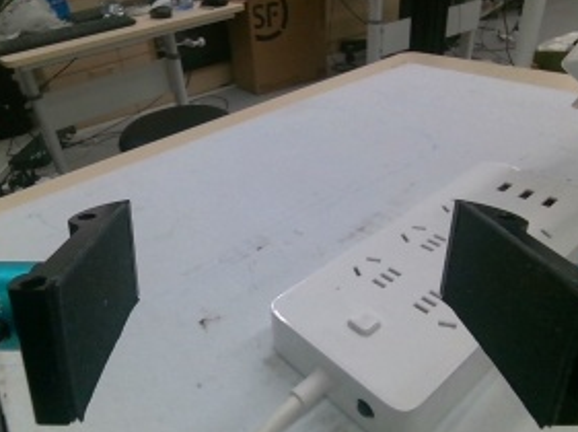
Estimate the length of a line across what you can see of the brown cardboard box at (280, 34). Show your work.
Physical span ≈ 57.7 cm
Opposite edges: (231, 34), (323, 34)
Span in pixels = 323 − 231 = 92 px
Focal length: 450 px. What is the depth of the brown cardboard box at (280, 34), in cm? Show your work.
Depth = focal length × physical span / span in pixels = 450 × 57.7 / 92 = 282.2 cm
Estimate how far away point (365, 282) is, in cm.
23.5
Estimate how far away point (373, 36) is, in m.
2.235
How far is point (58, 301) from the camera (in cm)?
6.9
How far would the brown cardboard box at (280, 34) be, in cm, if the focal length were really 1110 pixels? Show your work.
Depth = focal length × physical span / span in pixels = 1110 × 57.7 / 92 = 696.2 cm
